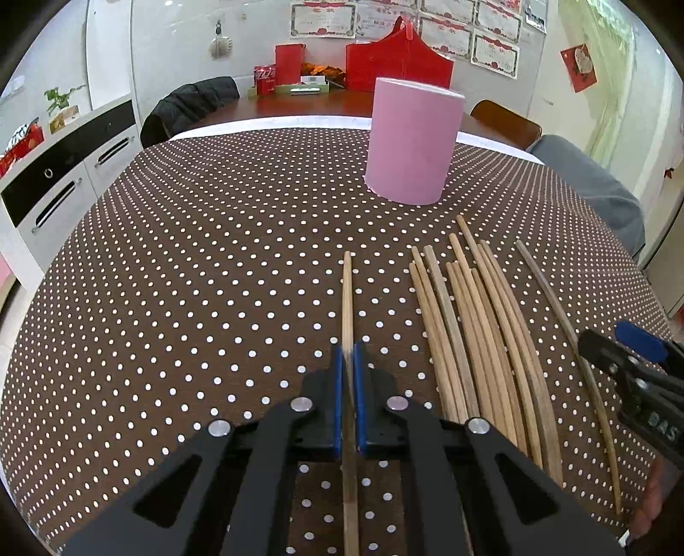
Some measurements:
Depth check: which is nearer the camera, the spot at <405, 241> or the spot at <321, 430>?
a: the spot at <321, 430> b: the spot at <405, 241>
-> a: the spot at <321, 430>
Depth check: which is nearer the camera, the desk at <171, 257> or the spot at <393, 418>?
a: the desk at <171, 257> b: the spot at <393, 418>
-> b: the spot at <393, 418>
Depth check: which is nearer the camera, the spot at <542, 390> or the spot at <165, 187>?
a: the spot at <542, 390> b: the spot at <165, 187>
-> a: the spot at <542, 390>
